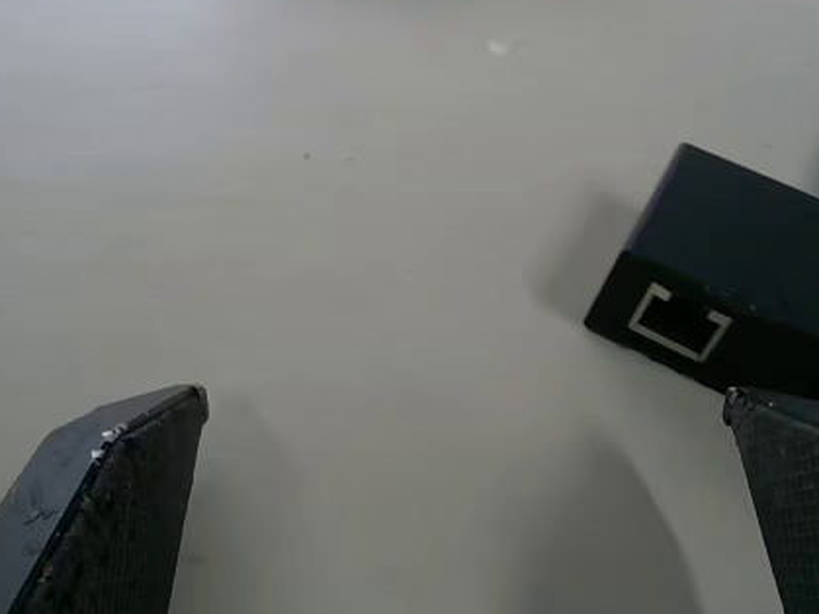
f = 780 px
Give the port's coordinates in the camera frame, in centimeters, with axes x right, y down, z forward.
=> (4.6, -0.5, 13.2)
